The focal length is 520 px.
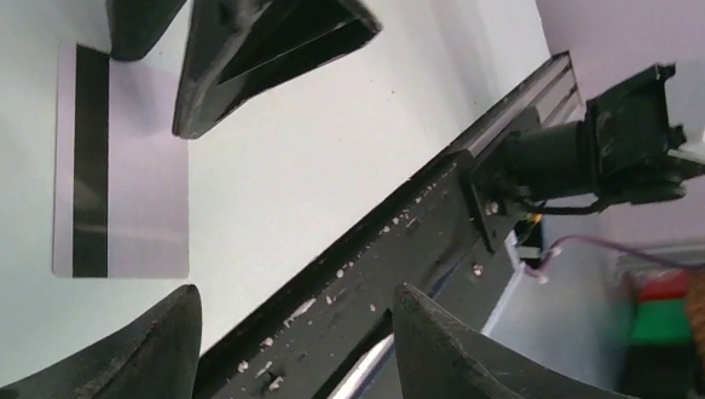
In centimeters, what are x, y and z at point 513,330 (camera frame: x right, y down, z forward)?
(13.4, 11.1, 44.5)

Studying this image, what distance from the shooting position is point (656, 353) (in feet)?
2.315

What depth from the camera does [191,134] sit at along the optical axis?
188 mm

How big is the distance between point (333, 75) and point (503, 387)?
0.250 m

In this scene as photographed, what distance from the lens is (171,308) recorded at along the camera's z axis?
0.116 m

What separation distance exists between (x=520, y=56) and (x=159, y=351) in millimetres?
556

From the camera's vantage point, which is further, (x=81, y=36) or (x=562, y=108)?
(x=562, y=108)

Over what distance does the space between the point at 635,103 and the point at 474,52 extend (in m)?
0.141

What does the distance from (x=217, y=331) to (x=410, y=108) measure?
0.729 feet

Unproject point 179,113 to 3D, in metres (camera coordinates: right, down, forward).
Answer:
(-0.059, -0.029, 0.174)

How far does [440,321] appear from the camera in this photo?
114 millimetres

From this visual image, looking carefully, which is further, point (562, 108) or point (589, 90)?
point (589, 90)

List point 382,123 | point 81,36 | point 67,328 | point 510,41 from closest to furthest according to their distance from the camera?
1. point 67,328
2. point 81,36
3. point 382,123
4. point 510,41

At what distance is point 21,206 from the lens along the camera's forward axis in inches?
6.21

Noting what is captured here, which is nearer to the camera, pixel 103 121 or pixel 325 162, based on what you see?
pixel 103 121

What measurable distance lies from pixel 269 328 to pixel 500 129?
12.79 inches

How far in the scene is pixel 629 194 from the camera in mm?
408

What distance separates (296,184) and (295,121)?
1.33 inches

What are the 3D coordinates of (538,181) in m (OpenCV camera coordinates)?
(0.154, -0.014, 0.452)

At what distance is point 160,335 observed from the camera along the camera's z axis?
3.93 inches

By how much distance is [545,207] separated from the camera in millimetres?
476

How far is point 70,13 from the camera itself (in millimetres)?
183

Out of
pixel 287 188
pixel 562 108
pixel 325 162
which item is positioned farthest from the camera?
pixel 562 108
